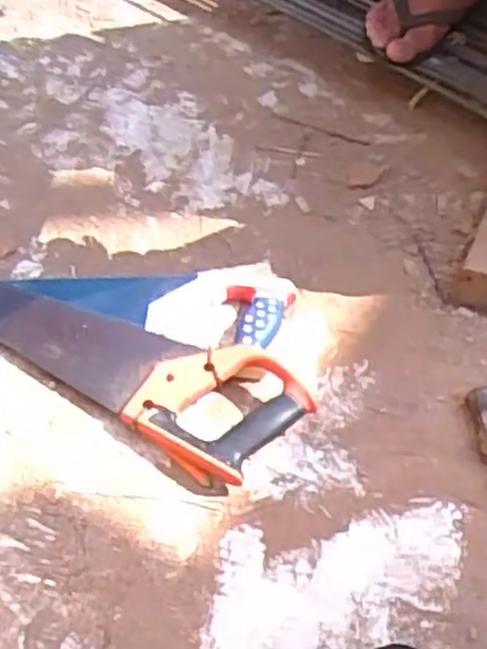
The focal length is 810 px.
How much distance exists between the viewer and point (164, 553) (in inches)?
27.16

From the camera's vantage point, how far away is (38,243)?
0.898m

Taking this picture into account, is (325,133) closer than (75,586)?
No

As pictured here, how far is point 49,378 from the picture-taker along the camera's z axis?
2.545 ft

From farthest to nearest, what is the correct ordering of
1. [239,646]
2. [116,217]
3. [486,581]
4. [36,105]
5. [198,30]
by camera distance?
[198,30] > [36,105] > [116,217] > [486,581] > [239,646]

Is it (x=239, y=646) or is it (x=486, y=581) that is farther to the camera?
(x=486, y=581)

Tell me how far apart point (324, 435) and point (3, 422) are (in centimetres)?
30.5

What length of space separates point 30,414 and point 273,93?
607 millimetres

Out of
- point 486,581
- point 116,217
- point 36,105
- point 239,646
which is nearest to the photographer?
point 239,646

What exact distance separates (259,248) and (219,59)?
386mm

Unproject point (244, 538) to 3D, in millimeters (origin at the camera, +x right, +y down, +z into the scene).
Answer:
(1, 187, 704)

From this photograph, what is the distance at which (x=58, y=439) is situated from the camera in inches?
29.08

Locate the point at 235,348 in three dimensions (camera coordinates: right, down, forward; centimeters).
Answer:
(-0.9, 2.4, 80.3)

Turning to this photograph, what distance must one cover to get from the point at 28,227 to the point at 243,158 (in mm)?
289

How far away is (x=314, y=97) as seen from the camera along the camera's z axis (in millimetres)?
1145

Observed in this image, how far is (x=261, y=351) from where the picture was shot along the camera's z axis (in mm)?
823

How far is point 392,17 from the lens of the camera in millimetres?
1052

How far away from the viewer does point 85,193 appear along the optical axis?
0.962m

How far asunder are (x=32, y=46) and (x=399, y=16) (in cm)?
50.9

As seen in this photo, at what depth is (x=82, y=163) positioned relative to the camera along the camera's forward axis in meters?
1.002

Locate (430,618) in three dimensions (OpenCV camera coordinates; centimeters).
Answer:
(15.7, 24.8, 68.2)

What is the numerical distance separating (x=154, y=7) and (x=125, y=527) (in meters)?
0.869

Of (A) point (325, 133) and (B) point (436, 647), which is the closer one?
(B) point (436, 647)
